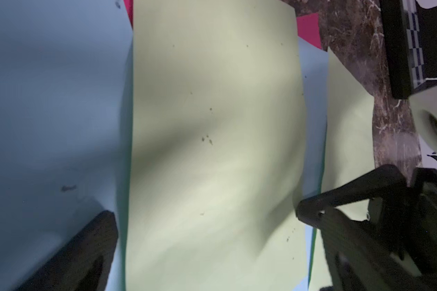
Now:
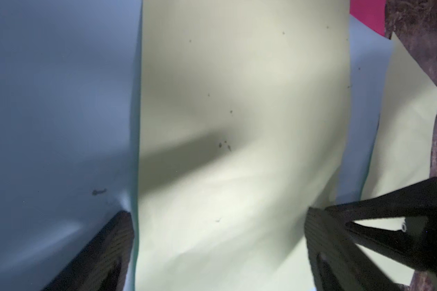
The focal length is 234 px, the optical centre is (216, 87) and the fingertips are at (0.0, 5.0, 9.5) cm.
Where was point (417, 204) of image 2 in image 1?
[372, 186]
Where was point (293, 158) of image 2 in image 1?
[265, 154]
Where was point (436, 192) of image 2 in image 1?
[386, 175]
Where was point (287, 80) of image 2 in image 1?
[255, 85]
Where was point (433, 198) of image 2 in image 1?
[383, 180]
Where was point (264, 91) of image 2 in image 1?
[237, 94]
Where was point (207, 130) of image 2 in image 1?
[191, 125]
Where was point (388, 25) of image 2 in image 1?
[324, 45]
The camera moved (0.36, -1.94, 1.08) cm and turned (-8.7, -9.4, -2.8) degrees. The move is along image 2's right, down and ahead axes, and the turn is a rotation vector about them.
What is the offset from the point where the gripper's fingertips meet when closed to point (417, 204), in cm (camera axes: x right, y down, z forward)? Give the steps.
In image 1: (372, 186)
Lens distortion: small
Without the rotation = (372, 186) rotated by (8.7, 9.4, 2.8) degrees = (418, 165)
Disparity in y = 165 − 204 = -39 px
Pixels from centre = 165 − 87 = 78 px
Depth = (focal length × move down − pixels from centre × move ahead) / disparity = (234 × (-1.94) − 78 × 1.08) / (-39) = (-453.96 − 84.24) / (-39) = -538.2 / (-39) = 13.8 cm
Right of the camera ≈ 11.9 cm
Down from the camera ≈ 6.5 cm
From the fingertips = (right, down, depth) − fingertips = (11.9, 6.5, 13.8) − (0.0, 5.0, 9.5) = (11.9, 1.5, 4.3) cm
Between the fingers? no
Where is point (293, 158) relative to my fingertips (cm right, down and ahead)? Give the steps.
In image 1: (265, 154)
Lens distortion: small
Without the rotation = (265, 154) rotated by (8.7, 9.4, 2.8) degrees = (302, 122)
Disparity in y = 122 − 158 = -36 px
Pixels from centre = 122 − 87 = 35 px
Depth = (focal length × move down − pixels from centre × move ahead) / disparity = (234 × (-1.94) − 35 × 1.08) / (-36) = (-453.96 − 37.8) / (-36) = -491.76 / (-36) = 13.7 cm
Right of the camera ≈ 4.5 cm
Down from the camera ≈ 4.0 cm
From the fingertips = (right, down, depth) − fingertips = (4.5, 4.0, 13.7) − (0.0, 5.0, 9.5) = (4.5, -1.0, 4.2) cm
Between the fingers? no
